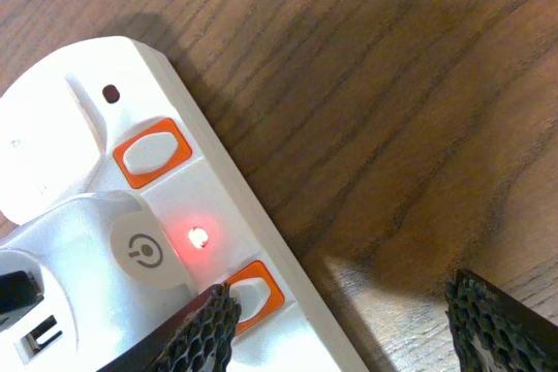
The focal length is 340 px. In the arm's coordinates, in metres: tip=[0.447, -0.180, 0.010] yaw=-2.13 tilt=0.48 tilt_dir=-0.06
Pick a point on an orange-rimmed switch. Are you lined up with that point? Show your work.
Orange-rimmed switch: at (258, 289)
Going straight down, the gripper lands at: (343, 282)
Offset right in the image ≈ -0.021 m
Offset up in the image ≈ 0.002 m
Image right, in the arm's axes = (cos(yaw), sin(yaw)) = (cos(-2.13), sin(-2.13)) = (-0.531, -0.848)
Image up, in the arm's axes = (-sin(yaw), cos(yaw)) = (0.848, -0.531)
Move = offset right · image right + offset up · image up = -0.021 · (-0.531, -0.848) + 0.002 · (0.848, -0.531) = (0.013, 0.017) m
Goal = tip + move = (0.447, -0.180) + (0.013, 0.017) = (0.460, -0.163) m
Distance to move = √(0.013² + 0.017²) = 0.021 m
Lined up (within 0.02 m)? 0.021 ≥ 0.02, so no
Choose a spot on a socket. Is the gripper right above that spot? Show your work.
Socket: at (93, 123)
Going straight down, the gripper lands at: (343, 282)
Offset right in the image ≈ -0.078 m
Offset up in the image ≈ 0.054 m
Image right, in the arm's axes = (cos(yaw), sin(yaw)) = (cos(-2.13), sin(-2.13)) = (-0.531, -0.848)
Image up, in the arm's axes = (-sin(yaw), cos(yaw)) = (0.848, -0.531)
Move = offset right · image right + offset up · image up = -0.078 · (-0.531, -0.848) + 0.054 · (0.848, -0.531) = (0.087, 0.037) m
Goal = tip + move = (0.447, -0.180) + (0.087, 0.037) = (0.534, -0.143) m
Distance to move = √(0.087² + 0.037²) = 0.095 m
Lined up (within 0.02 m)? 0.095 ≥ 0.02, so no
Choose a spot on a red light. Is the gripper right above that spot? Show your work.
Red light: at (196, 237)
Going straight down, the gripper lands at: (343, 282)
Offset right in the image ≈ -0.042 m
Offset up in the image ≈ 0.018 m
Image right, in the arm's axes = (cos(yaw), sin(yaw)) = (cos(-2.13), sin(-2.13)) = (-0.531, -0.848)
Image up, in the arm's axes = (-sin(yaw), cos(yaw)) = (0.848, -0.531)
Move = offset right · image right + offset up · image up = -0.042 · (-0.531, -0.848) + 0.018 · (0.848, -0.531) = (0.038, 0.026) m
Goal = tip + move = (0.447, -0.180) + (0.038, 0.026) = (0.485, -0.154) m
Distance to move = √(0.038² + 0.026²) = 0.046 m
Lined up (within 0.02 m)? 0.046 ≥ 0.02, so no
